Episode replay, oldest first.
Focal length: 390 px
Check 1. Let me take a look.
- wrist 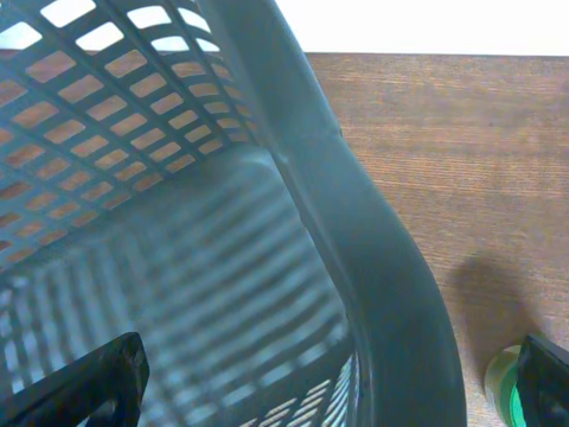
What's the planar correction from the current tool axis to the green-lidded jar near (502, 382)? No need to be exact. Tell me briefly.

The move is 5 inches right and 6 inches down.

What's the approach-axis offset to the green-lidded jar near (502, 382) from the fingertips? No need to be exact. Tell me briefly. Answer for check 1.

About 5 inches.

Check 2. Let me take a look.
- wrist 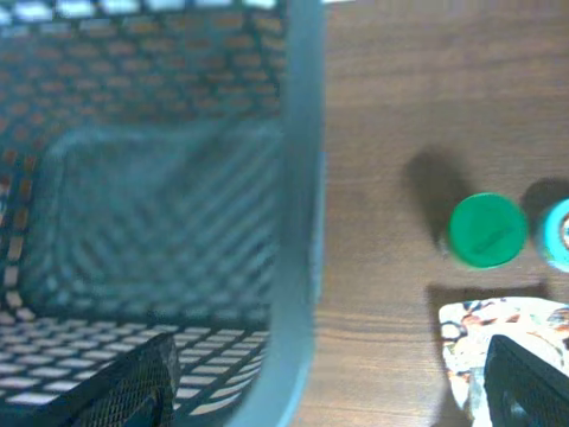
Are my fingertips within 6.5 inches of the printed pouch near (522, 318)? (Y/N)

N

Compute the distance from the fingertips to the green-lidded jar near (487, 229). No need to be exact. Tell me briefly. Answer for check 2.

11 inches in a straight line.

